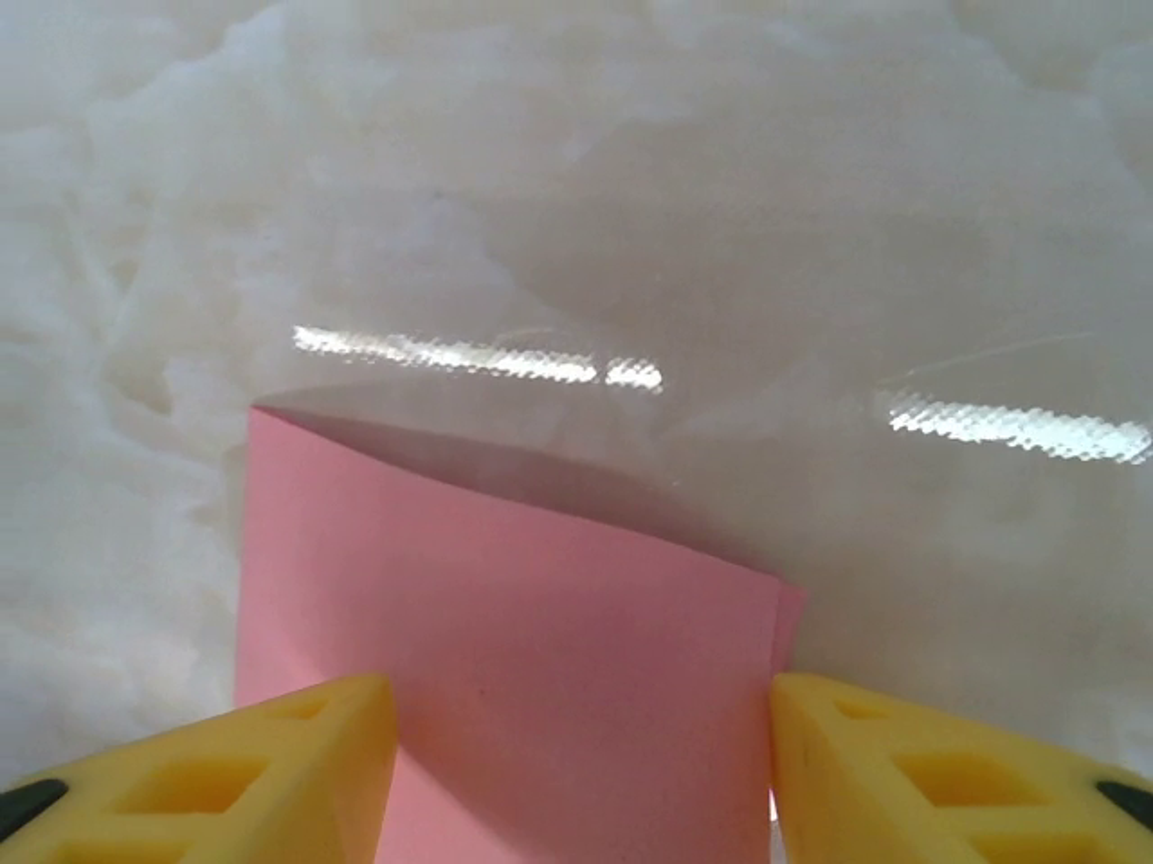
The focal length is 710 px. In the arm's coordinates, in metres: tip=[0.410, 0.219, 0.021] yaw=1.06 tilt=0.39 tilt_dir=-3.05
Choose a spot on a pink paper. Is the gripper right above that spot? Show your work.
Pink paper: at (582, 666)
Spot straight below the gripper: (595, 678)
Offset right in the picture ≈ -0.002 m
Offset up in the picture ≈ 0.001 m
Picture right, in the arm's axes = (cos(yaw), sin(yaw)) = (cos(1.06), sin(1.06)) = (0.489, 0.872)
Picture up, in the arm's axes = (-sin(yaw), cos(yaw)) = (-0.872, 0.489)
Move = offset right × picture right + offset up × picture up = -0.002 × (0.489, 0.872) + 0.001 × (-0.872, 0.489) = (-0.002, -0.001) m
New position = tip + move = (0.410, 0.219) + (-0.002, -0.001) = (0.408, 0.218) m
Distance to move = √((-0.002)² + (-0.001)²) = 0.002 m
Lined up (within 0.02 m)? 0.002 < 0.02, so yes
